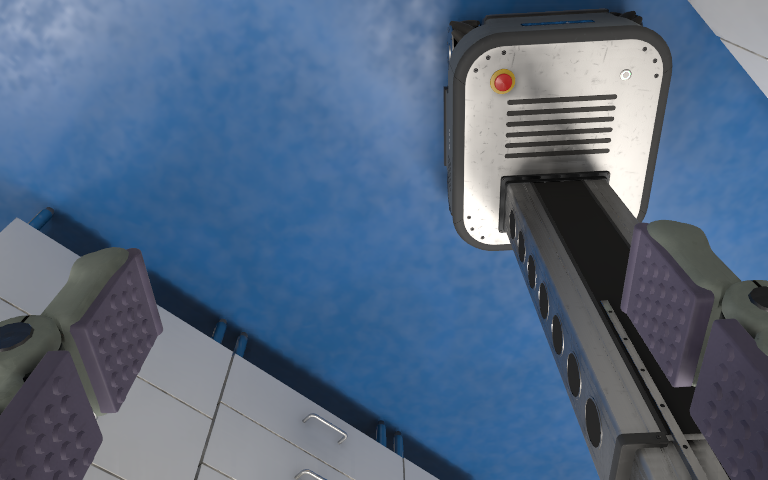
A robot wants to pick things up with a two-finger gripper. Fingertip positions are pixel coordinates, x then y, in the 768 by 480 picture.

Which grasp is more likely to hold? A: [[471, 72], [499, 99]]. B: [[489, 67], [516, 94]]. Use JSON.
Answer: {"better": "B", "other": "misses"}

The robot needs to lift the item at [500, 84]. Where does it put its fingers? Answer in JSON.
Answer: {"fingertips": [[489, 90], [515, 72]]}

